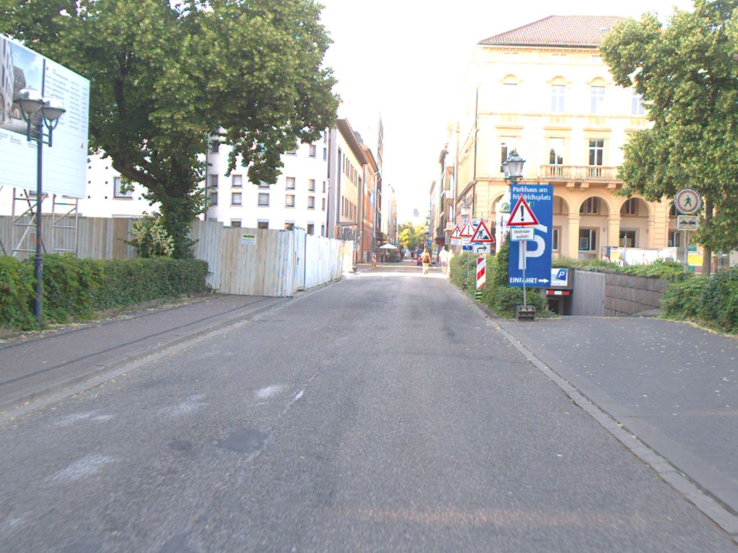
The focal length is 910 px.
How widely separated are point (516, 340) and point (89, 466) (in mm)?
11727

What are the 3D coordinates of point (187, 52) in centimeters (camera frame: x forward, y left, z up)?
(2253, 447, 524)

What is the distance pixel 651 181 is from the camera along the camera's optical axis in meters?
35.6

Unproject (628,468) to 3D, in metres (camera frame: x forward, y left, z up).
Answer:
(7.19, -2.05, -1.45)

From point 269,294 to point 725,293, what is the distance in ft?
47.2

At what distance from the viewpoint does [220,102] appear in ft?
81.8

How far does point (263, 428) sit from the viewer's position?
820cm

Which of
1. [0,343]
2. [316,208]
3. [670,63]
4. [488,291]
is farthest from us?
[316,208]

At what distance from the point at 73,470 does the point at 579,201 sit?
69148 mm

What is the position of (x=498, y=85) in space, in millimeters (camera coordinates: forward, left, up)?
(72947, -10374, 14652)

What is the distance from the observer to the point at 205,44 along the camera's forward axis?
76.2 feet

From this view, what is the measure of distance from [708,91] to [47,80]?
2565cm

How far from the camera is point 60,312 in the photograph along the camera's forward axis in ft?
54.8

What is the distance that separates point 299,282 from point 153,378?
2121 centimetres

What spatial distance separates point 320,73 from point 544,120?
50077 mm

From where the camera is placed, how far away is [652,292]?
86.9 feet

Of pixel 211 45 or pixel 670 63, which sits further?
pixel 670 63

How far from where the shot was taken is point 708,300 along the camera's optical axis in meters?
20.1

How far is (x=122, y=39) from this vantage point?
2232cm

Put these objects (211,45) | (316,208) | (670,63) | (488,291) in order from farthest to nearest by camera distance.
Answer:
(316,208)
(670,63)
(488,291)
(211,45)

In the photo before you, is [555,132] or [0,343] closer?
[0,343]

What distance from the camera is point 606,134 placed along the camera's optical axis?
72.5 metres

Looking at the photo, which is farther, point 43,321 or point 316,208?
point 316,208
